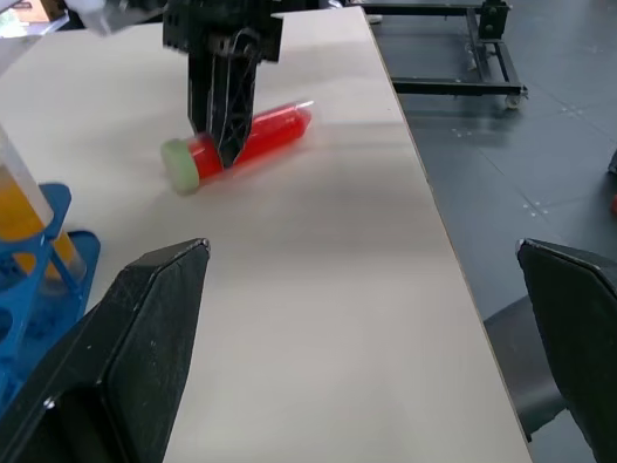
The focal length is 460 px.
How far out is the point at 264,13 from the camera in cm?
26.7

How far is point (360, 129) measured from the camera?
1.204ft

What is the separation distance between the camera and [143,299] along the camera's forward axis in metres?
0.07

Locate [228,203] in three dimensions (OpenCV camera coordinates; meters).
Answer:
(-0.053, -0.019, 0.309)

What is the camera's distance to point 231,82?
0.28 metres

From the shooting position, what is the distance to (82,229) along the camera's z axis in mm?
301

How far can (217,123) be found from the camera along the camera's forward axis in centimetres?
30.0

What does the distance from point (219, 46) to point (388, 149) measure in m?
0.14

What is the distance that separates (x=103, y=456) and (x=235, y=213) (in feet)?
0.79

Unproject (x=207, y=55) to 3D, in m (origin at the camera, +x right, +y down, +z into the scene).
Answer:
(-0.061, -0.107, 0.282)

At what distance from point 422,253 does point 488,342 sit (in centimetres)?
6.5

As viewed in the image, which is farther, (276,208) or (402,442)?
(276,208)

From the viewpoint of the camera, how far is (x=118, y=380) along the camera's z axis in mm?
61

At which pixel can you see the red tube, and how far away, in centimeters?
(259,140), 32.7 centimeters

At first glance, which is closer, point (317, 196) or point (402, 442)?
point (402, 442)

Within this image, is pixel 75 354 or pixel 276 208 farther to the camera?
pixel 276 208

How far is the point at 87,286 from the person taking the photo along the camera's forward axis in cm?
25.8

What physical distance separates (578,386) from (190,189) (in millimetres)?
278
